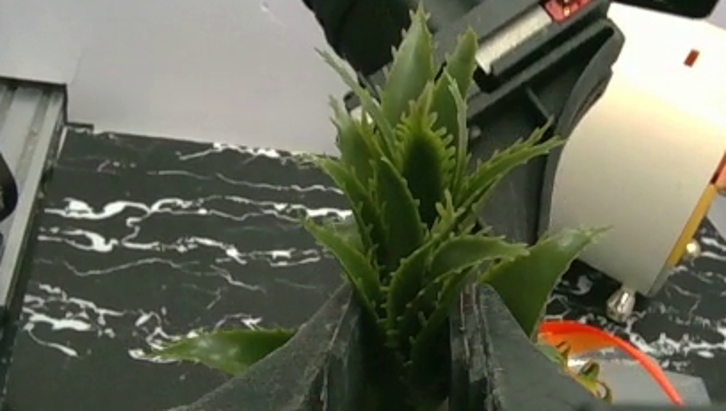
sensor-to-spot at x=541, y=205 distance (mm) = 252
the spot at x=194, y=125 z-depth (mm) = 809
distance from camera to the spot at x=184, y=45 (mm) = 759
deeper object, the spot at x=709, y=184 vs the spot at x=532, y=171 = spot at x=709, y=184
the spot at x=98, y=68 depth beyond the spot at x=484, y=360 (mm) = 663
